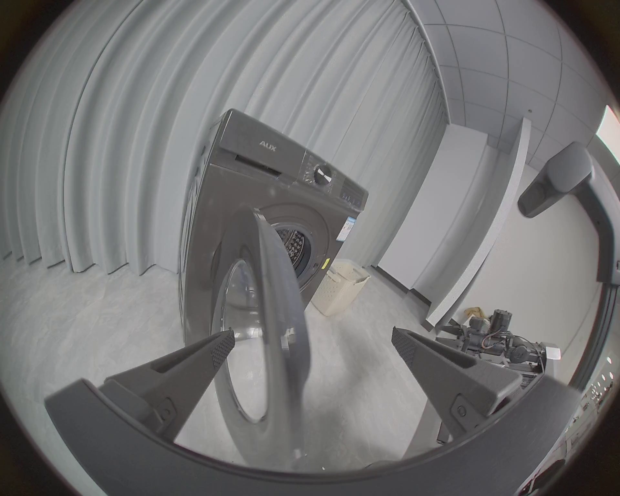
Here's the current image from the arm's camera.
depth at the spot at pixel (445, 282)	86.3 inches
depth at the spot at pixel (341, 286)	41.9 inches
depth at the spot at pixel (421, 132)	61.6 inches
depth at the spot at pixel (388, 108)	43.2 inches
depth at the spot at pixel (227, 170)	12.7 inches
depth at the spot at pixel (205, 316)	19.5 inches
